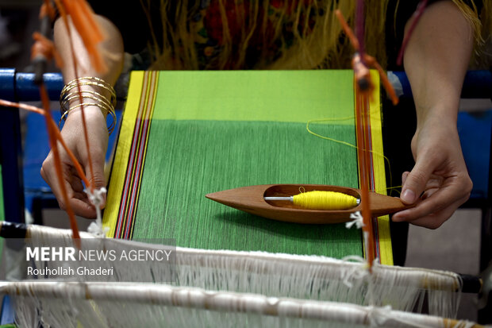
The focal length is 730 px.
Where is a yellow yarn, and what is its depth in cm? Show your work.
Position in the image: (324, 200)
Edges: (292, 199), (356, 202)
Apparent size = √((356 - 292)² + (202 - 199)²) = 64 px
Real size ≈ 7.7 cm
Depth = focal length × real size / apparent size = 730 × 7.7 / 64 = 87.8 cm
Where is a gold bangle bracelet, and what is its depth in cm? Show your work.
Position in the image: (88, 94)
Edges: (61, 93), (115, 102)
Apparent size = √((115 - 61)² + (102 - 93)²) = 55 px
Real size ≈ 7.2 cm
Depth = focal length × real size / apparent size = 730 × 7.2 / 55 = 95.6 cm
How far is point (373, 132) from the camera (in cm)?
97.7
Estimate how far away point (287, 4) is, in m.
1.123
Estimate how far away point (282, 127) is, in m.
0.989
